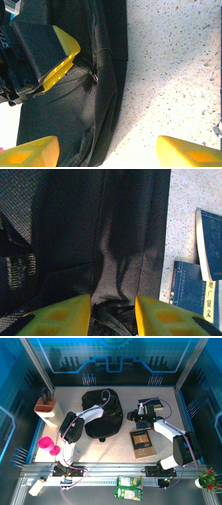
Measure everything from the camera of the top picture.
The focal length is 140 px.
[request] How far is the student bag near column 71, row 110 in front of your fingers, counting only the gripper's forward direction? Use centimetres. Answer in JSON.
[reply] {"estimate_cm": 14.8}
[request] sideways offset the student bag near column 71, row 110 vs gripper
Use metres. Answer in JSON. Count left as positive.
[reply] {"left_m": 0.063}
